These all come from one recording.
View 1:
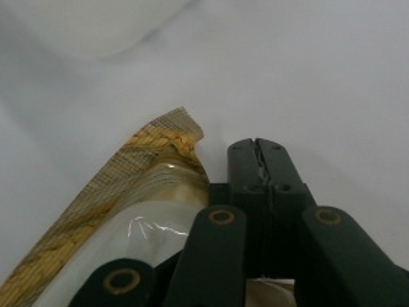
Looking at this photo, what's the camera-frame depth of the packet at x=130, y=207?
The depth of the packet at x=130, y=207 is 9.5 centimeters.
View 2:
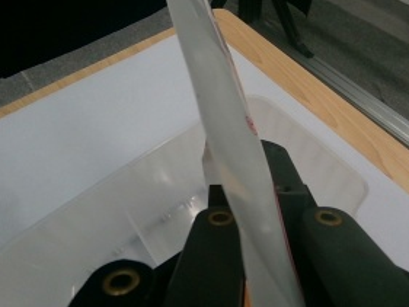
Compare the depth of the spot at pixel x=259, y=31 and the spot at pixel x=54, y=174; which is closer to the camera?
The spot at pixel x=259, y=31 and the spot at pixel x=54, y=174 differ in depth, and the closer of them is the spot at pixel x=54, y=174.
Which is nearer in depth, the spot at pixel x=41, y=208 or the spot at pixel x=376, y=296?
Between the spot at pixel x=376, y=296 and the spot at pixel x=41, y=208, the nearer to the camera turns out to be the spot at pixel x=376, y=296.
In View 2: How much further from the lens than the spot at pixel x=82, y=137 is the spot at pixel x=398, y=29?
From the viewpoint, the spot at pixel x=398, y=29 is farther than the spot at pixel x=82, y=137 by approximately 100.4 centimeters.
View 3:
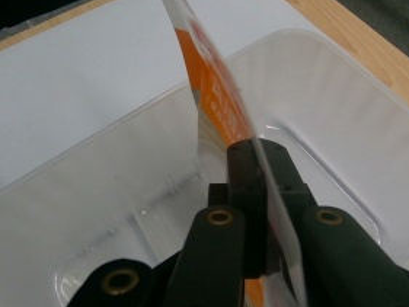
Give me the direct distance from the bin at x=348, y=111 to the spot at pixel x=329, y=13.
Going straight from the bin at x=348, y=111 to the spot at pixel x=329, y=13 covers 19.8 centimeters.
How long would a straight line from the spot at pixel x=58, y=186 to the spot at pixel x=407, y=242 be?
A straight line from the spot at pixel x=58, y=186 to the spot at pixel x=407, y=242 would be 22.6 centimeters long.
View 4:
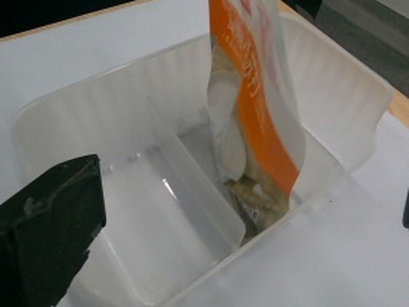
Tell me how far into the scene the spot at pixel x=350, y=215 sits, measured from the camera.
The spot at pixel x=350, y=215 lies at roughly 26.0 centimeters from the camera.
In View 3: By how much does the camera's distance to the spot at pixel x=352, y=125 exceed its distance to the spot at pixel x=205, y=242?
How much farther the spot at pixel x=352, y=125 is than the spot at pixel x=205, y=242 from the camera: 13.1 centimeters.
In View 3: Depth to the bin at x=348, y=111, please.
The depth of the bin at x=348, y=111 is 19.3 centimeters.
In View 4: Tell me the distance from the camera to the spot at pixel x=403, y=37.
Along the camera's viewing axis, the spot at pixel x=403, y=37 is 142.4 centimeters out.
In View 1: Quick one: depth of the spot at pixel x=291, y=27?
In camera coordinates, the spot at pixel x=291, y=27 has a depth of 13.5 centimeters.
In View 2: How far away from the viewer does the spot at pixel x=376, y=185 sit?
The camera depth at the spot at pixel x=376, y=185 is 30.8 centimeters.
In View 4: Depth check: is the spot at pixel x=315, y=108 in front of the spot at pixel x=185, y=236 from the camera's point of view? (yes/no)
No.
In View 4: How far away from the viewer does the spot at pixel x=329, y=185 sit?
The image puts the spot at pixel x=329, y=185 at a depth of 25.9 centimeters.
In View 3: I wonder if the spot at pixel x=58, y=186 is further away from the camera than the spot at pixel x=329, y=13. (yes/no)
No.
